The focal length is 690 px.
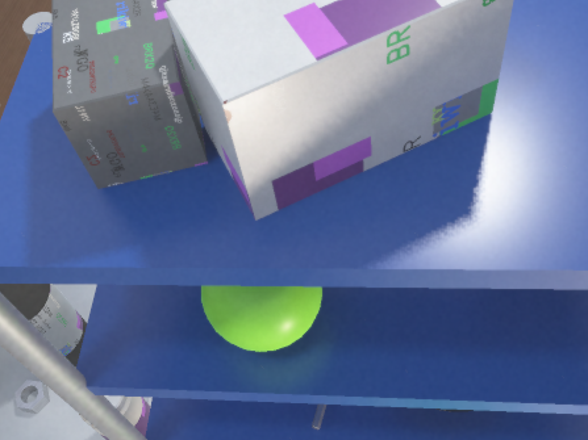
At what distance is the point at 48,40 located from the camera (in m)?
0.382

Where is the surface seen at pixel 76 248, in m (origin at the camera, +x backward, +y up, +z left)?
(-0.302, -0.013, 0.096)

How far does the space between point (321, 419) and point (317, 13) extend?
0.383 metres

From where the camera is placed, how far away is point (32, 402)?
923mm

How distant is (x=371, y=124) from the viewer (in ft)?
0.929

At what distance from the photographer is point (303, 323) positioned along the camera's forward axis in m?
0.397

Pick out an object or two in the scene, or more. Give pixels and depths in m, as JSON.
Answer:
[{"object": "nut", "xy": [26, 392], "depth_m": 0.943}, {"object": "box", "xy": [345, 51], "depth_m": 0.245}]

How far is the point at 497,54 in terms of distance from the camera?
286 mm

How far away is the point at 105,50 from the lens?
289mm

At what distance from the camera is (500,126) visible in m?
0.313

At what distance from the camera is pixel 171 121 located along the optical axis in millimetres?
292

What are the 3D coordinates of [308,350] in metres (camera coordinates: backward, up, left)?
(-0.429, -0.081, -0.009)

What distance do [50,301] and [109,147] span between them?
62.1 centimetres
